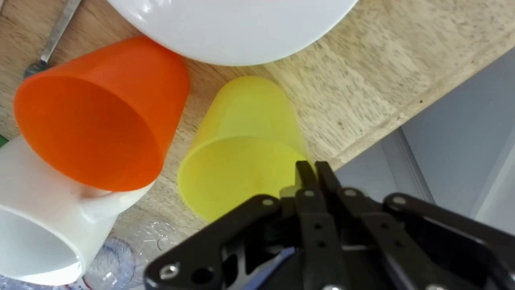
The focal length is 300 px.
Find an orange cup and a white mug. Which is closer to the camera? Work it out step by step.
Orange cup: at (99, 106), depth ≈ 19.4 cm
White mug: at (56, 222), depth ≈ 16.9 cm
Comparison: 16.9 < 19.4
Closer to the camera: white mug
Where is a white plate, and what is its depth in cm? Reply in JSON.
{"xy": [229, 32], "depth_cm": 17.8}
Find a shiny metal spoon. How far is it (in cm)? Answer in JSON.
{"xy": [59, 25], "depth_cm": 20.1}
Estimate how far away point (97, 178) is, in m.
0.178
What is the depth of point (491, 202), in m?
0.335
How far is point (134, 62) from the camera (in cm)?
16.5
